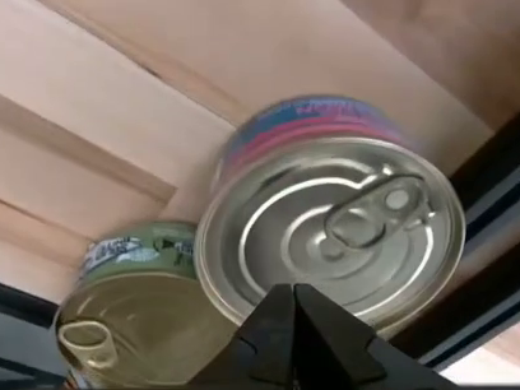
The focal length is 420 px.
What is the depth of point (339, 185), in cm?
12.3
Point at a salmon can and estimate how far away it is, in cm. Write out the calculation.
Location: (333, 214)
Endpoints: (211, 203), (464, 223)
Size in the image = √((464 − 211)² + (223 − 203)²) = 254 px
Real size ≈ 8.1 cm
Distance = focal length × real size ÷ size in the image = 420 × 8.1 ÷ 254 = 13.4 cm
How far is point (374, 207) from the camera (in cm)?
12.8
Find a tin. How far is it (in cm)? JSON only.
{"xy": [143, 330], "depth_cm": 18.0}
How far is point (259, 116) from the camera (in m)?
0.15
